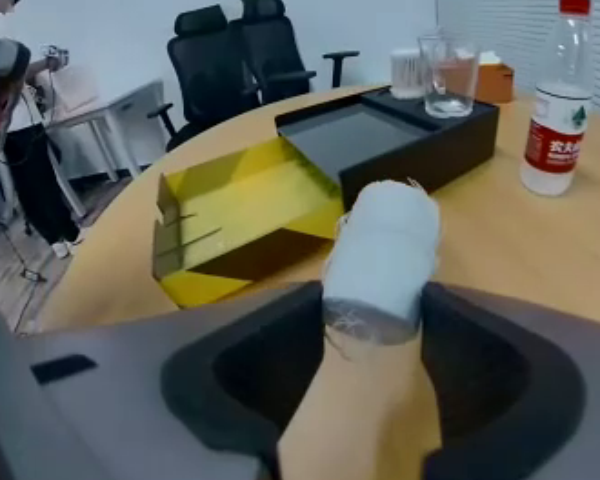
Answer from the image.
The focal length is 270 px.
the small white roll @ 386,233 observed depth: 10.4 cm
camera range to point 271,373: 8.3 cm
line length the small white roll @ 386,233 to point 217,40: 189.8 cm
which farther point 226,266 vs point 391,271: point 226,266
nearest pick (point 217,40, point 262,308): point 262,308
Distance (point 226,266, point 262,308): 17.0 cm
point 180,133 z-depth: 157.5 cm
